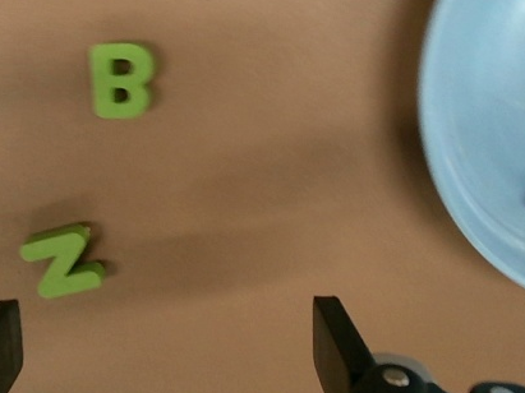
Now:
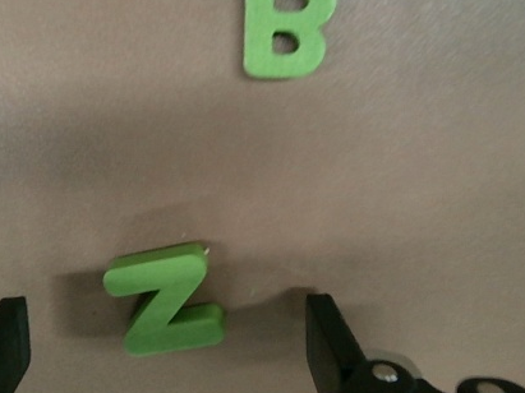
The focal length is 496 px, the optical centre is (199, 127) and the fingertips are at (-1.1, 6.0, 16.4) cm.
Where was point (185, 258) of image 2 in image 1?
[71, 235]
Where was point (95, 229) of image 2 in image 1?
[12, 217]
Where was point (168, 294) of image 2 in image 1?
[62, 259]
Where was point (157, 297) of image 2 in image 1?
[55, 260]
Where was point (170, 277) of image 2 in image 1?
[62, 248]
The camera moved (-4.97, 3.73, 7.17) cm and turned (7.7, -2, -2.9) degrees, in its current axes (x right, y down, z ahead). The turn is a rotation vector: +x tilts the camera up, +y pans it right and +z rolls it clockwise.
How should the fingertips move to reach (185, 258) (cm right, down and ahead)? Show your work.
In image 1: (71, 235)
Lens distortion: small
With the camera's turn undone = (71, 235) rotated by (-7.7, 2, 2.9) degrees = (78, 300)
Disparity in x = 78 - 185 = -107 px
Pixels from centre = 78 - 199 = -121 px
Depth = (focal length * move right - pixels from centre * move ahead) / disparity = (496 * (-4.97) - (-121) * 7.17) / (-107) = (-2465.12 - (-867.57)) / (-107) = -1597.55 / (-107) = 14.9 cm
Right of the camera = (x - centre x) * depth / focal length = (185 - 199) * 14.9 / 496 = -0.4 cm
Down from the camera = (y - centre y) * depth / focal length = (258 - 127) * 14.9 / 496 = 3.9 cm
Offset = (right, down, depth) - fingertips = (-0.4, 3.9, 14.9) - (-1.1, 6.0, 16.4) = (0.7, -2.1, -1.5) cm
Between the fingers? no
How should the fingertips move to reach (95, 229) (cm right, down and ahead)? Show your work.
In image 1: (12, 217)
Lens distortion: small
With the camera's turn undone = (12, 217) rotated by (-7.7, 2, 2.9) degrees = (20, 277)
Disparity in x = 20 - 95 = -75 px
Pixels from centre = 20 - 199 = -179 px
Depth = (focal length * move right - pixels from centre * move ahead) / disparity = (496 * (-4.97) - (-179) * 7.17) / (-75) = (-2465.12 - (-1283.43)) / (-75) = -1181.69 / (-75) = 15.8 cm
Right of the camera = (x - centre x) * depth / focal length = (95 - 199) * 15.8 / 496 = -3.3 cm
Down from the camera = (y - centre y) * depth / focal length = (229 - 127) * 15.8 / 496 = 3.2 cm
Offset = (right, down, depth) - fingertips = (-3.3, 3.2, 15.8) - (-1.1, 6.0, 16.4) = (-2.2, -2.8, -0.6) cm
Between the fingers? no
